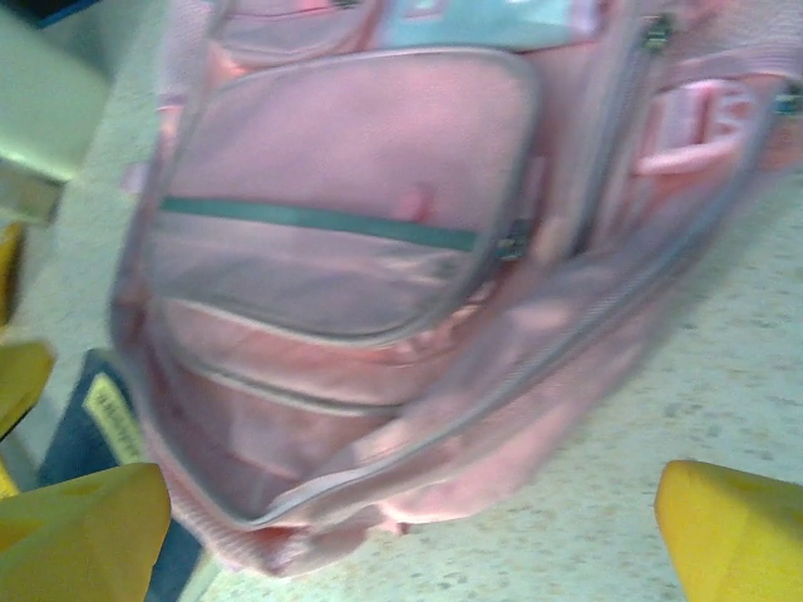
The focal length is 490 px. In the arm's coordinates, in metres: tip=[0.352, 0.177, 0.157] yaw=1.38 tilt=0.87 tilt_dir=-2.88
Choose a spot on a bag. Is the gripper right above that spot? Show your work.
Bag: pixel (422, 220)
Going straight down, the gripper lands at: (561, 469)
Offset right in the image ≈ -0.031 m
Offset up in the image ≈ 0.098 m
Image right, in the arm's axes = (cos(yaw), sin(yaw)) = (cos(1.38), sin(1.38)) = (0.190, 0.982)
Image up, in the arm's axes = (-sin(yaw), cos(yaw)) = (-0.982, 0.190)
Move = offset right · image right + offset up · image up = -0.031 · (0.190, 0.982) + 0.098 · (-0.982, 0.190) = (-0.102, -0.012) m
Target = tip + move = (0.352, 0.177) + (-0.102, -0.012) = (0.250, 0.165) m
Distance to move = √((-0.102)² + (-0.012)²) = 0.103 m
Lined up (within 0.02 m)? 0.103 ≥ 0.02, so no
